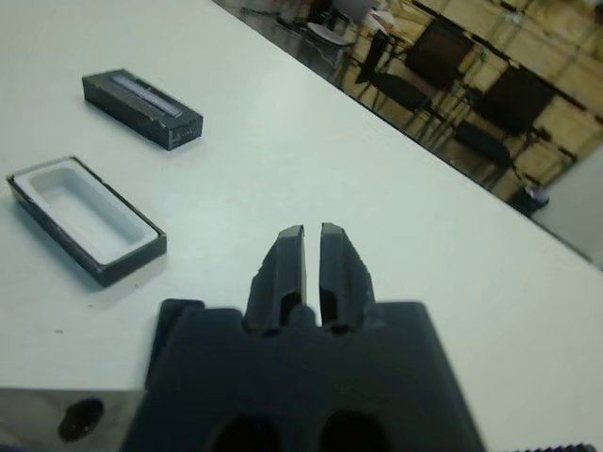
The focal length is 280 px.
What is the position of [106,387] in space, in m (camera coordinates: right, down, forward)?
(-0.114, 0.082, 0.155)

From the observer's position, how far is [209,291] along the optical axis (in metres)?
0.215

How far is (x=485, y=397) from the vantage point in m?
0.242

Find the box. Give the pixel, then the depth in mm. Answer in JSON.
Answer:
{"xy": [85, 217], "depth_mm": 214}

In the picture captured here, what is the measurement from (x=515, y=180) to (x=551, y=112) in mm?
536

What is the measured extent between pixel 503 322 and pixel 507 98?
7.938ft

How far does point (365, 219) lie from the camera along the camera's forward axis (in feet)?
1.135

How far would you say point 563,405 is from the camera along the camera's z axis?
269 mm

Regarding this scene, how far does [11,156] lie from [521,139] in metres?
2.816

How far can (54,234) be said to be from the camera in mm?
190

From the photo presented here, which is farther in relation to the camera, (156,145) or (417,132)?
(417,132)

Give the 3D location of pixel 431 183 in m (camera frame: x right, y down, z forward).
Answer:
(0.208, -0.102, 0.484)

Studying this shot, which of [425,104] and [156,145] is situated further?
[425,104]

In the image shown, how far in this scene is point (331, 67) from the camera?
9.229ft

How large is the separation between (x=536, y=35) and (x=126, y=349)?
2.983 meters

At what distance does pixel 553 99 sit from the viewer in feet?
6.620

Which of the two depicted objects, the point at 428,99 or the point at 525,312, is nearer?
the point at 525,312

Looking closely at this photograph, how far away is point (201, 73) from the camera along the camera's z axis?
17.03 inches
